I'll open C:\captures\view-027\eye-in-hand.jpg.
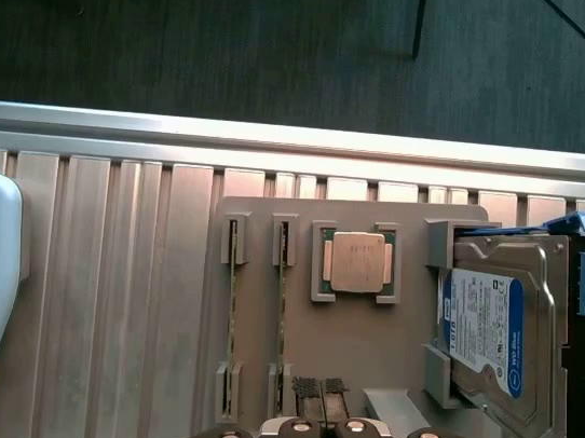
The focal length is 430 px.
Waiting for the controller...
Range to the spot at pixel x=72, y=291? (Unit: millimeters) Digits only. 326
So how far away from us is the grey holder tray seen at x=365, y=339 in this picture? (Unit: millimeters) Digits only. 316
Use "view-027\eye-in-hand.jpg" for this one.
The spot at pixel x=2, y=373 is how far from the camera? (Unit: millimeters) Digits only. 321
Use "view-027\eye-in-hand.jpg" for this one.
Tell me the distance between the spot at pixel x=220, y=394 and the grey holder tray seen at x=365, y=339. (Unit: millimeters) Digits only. 112
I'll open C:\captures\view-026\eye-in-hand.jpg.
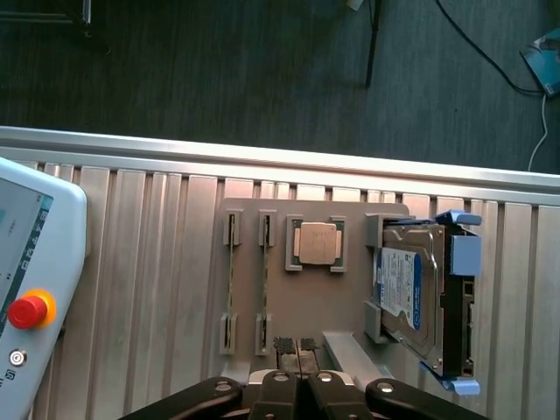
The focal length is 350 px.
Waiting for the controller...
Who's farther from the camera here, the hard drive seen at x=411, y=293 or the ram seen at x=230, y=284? ram
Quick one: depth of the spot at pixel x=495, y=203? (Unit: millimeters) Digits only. 392
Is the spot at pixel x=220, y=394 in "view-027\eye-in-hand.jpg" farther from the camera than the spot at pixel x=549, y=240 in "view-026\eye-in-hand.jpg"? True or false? False
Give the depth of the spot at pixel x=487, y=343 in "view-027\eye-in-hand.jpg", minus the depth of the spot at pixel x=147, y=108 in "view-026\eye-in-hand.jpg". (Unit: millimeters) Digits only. -966
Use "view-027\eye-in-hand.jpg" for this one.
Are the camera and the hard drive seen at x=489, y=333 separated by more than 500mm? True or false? False
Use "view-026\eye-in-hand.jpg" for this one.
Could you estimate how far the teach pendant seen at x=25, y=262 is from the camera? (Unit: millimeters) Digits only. 337
